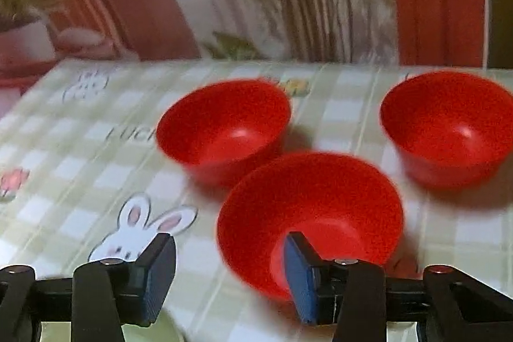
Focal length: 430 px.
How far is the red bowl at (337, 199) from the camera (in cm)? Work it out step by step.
True span ≈ 11.6 cm
Edge pixels: (221, 251), (394, 187)
Span in the image = √((394 - 221)² + (251 - 187)²) = 184 px
Distance from the camera = focal length · true span / span in the image = 430 · 11.6 / 184 = 27.1 cm
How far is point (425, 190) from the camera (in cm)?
31.1
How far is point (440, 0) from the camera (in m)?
0.42
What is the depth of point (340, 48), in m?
0.53
